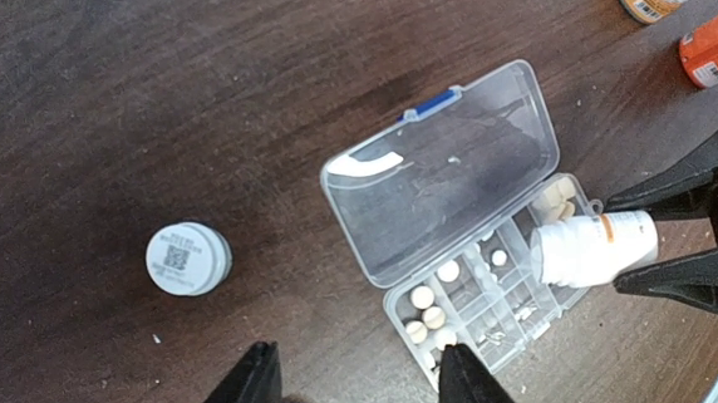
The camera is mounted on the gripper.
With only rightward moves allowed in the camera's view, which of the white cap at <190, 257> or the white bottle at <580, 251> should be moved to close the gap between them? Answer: the white cap
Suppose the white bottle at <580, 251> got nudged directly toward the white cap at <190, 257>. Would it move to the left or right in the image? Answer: left
